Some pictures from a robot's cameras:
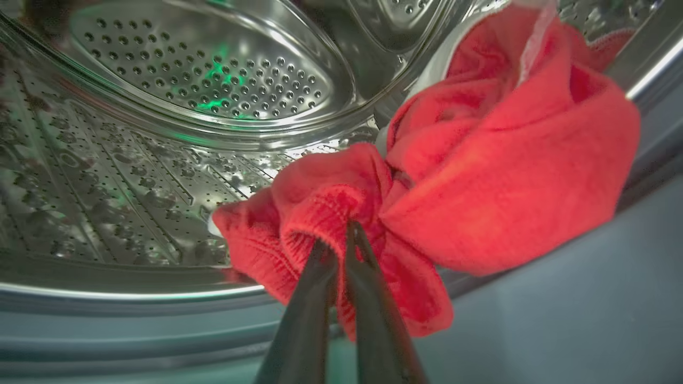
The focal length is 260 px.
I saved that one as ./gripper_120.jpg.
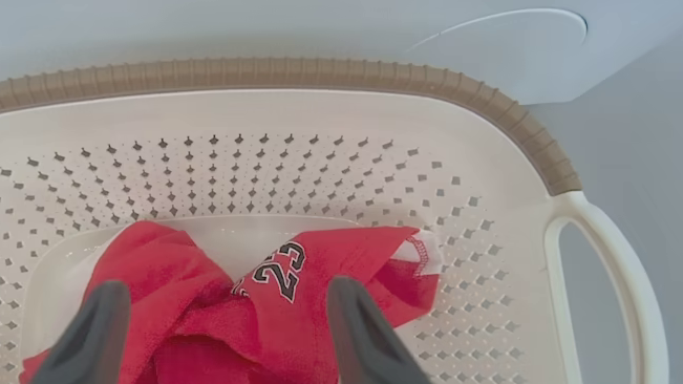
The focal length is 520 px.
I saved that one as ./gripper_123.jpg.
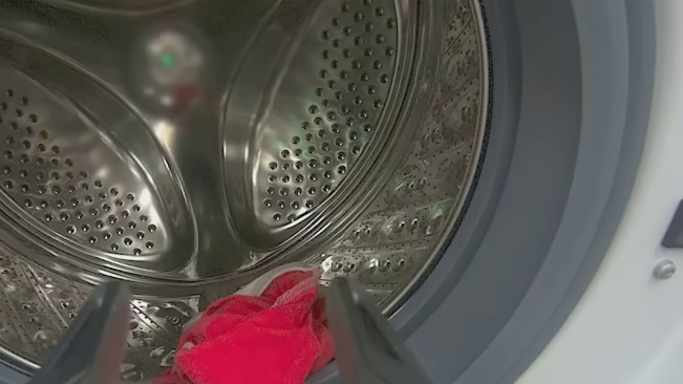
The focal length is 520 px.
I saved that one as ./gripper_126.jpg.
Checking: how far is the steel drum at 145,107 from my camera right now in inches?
19 inches
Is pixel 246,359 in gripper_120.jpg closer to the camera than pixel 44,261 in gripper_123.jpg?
yes
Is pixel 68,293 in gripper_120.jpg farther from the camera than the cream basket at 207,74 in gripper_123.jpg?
no
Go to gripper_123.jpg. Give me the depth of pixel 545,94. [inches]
15 inches
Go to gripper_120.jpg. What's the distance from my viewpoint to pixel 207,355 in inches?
5 inches
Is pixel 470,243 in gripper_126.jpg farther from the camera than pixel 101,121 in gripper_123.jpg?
yes
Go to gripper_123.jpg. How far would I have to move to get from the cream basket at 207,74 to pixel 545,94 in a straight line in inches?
10 inches
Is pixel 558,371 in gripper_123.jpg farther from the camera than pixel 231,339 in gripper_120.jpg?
yes
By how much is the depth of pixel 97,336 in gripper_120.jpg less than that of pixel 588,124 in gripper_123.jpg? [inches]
14 inches
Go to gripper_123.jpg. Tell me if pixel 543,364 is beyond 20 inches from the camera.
no
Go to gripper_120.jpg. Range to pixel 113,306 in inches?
5 inches
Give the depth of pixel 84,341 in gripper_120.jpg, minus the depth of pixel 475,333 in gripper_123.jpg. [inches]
-6 inches
